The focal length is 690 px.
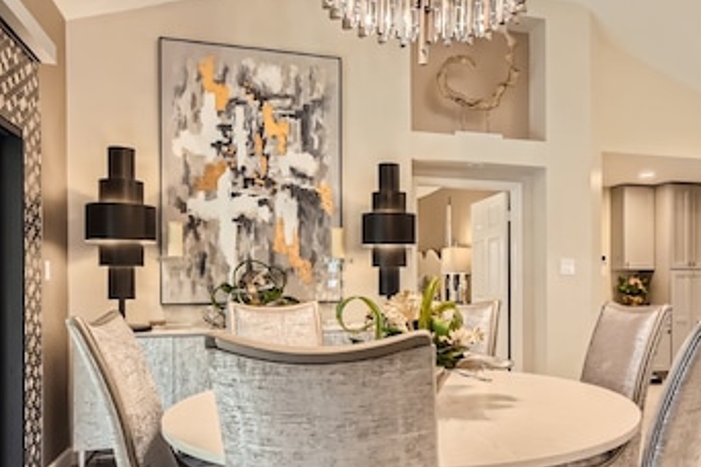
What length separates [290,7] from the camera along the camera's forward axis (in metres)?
4.84

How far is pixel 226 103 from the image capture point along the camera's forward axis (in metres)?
4.68

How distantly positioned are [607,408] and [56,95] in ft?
11.8

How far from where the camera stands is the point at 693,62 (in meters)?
5.44

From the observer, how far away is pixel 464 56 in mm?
5291

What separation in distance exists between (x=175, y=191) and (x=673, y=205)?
5.11 m

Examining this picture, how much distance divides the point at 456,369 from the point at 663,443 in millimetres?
801

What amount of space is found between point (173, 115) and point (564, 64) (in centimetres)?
285

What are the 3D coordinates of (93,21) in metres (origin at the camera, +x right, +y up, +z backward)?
(-1.53, 1.28, -4.53)

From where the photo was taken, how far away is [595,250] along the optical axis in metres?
5.19

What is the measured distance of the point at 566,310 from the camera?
16.7ft

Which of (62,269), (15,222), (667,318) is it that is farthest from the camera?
(62,269)

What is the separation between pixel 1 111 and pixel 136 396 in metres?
1.84

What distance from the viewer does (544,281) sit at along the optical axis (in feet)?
16.7

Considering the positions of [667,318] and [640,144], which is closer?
[667,318]

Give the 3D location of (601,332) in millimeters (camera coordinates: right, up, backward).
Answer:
(1074, -425, -2821)

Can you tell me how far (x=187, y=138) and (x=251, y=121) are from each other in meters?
0.41

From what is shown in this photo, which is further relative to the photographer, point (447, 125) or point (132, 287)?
point (447, 125)

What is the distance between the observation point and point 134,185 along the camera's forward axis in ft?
13.6

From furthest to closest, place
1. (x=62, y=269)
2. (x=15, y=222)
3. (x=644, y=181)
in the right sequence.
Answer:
(x=644, y=181)
(x=62, y=269)
(x=15, y=222)

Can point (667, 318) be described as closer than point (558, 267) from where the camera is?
Yes

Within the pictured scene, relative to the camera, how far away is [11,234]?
358cm

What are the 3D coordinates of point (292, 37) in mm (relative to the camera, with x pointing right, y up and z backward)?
(-368, 1309, -4819)
